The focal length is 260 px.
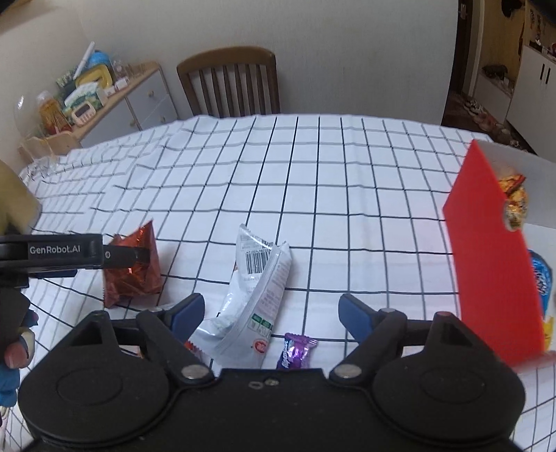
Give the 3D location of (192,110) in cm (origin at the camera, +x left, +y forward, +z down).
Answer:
(33.9, 95.7, -53.2)

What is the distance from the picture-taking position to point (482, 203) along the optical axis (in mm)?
159

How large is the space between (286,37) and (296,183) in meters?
0.776

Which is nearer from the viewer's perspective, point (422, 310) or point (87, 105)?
point (422, 310)

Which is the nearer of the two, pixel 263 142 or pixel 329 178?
pixel 329 178

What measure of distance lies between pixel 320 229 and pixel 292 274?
56mm

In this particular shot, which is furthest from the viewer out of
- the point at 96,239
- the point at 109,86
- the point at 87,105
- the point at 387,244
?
the point at 109,86

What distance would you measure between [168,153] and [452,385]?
0.431m

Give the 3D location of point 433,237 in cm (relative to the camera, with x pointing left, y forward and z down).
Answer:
(-16.4, 22.8, 0.1)

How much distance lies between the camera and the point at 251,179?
1.020 feet

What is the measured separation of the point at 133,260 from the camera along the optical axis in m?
0.193

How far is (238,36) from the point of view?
724mm

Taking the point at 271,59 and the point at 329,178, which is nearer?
the point at 329,178

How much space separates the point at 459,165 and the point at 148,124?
93.2 cm

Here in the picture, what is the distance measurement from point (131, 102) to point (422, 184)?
86.3 cm

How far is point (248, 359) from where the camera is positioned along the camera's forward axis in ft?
0.579

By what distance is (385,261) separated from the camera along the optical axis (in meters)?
0.222

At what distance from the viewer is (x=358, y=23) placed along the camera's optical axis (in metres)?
0.637

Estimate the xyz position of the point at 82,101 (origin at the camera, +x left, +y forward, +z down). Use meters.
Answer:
(0.571, 0.537, -0.407)

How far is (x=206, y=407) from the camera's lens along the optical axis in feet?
0.146

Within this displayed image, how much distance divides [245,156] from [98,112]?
59.6 cm

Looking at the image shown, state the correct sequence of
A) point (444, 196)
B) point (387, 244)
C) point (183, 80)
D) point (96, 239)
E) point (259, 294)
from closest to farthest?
1. point (96, 239)
2. point (259, 294)
3. point (387, 244)
4. point (444, 196)
5. point (183, 80)

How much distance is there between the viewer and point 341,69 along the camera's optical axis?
80.2 centimetres
